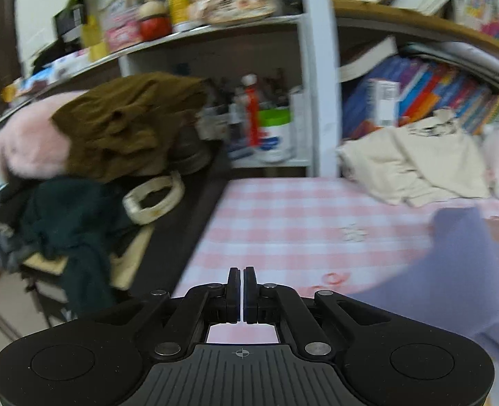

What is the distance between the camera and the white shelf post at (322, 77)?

36.8 cm.

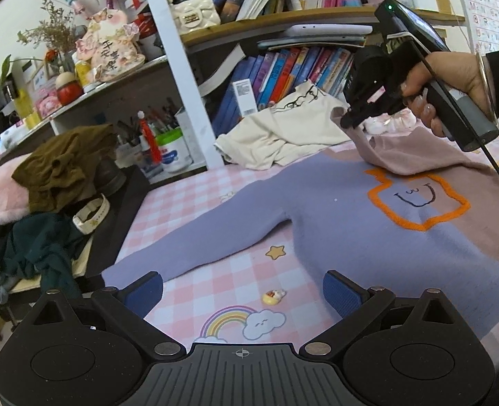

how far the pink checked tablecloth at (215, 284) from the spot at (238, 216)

12.7 cm.

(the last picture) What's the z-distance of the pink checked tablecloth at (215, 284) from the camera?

29.3 cm.

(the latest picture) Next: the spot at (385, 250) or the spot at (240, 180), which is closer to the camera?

The spot at (385, 250).

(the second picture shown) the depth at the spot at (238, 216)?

39.2 cm.

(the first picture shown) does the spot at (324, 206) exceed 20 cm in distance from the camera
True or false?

True.

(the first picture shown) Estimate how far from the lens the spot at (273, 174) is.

51.2 cm.

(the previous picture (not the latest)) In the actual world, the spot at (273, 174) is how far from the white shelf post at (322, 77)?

21.6 cm.

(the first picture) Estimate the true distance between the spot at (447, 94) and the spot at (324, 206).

39.3 cm.

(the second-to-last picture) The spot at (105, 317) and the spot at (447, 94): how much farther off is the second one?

32.3 cm.

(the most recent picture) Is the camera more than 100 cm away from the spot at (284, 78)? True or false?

False.

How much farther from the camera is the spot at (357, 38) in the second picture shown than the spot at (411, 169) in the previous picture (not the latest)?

12.5 cm.

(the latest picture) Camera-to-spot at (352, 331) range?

6.5 cm.

